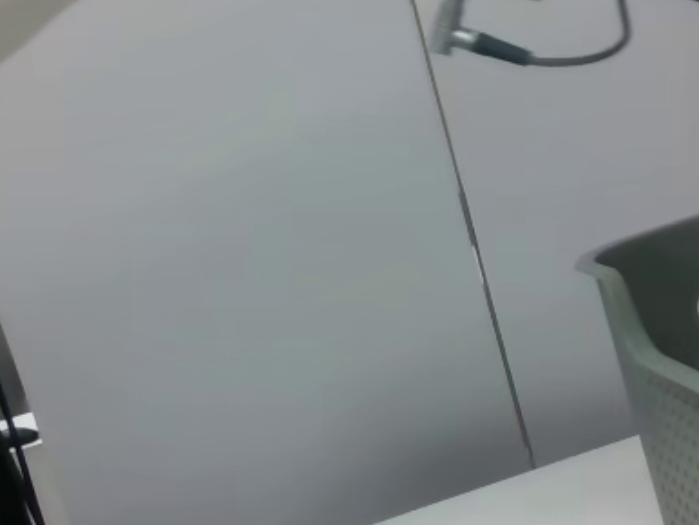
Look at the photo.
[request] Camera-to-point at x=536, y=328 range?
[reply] 35.7 in
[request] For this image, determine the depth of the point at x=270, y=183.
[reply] 34.6 in
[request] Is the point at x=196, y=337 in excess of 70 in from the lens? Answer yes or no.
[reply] no
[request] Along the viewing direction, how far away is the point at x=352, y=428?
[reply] 35.9 in
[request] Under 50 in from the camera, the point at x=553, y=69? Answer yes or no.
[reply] yes
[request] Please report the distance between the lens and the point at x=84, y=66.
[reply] 33.9 in
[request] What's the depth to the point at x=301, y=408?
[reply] 35.7 in
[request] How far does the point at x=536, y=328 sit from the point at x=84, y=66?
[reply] 16.5 in
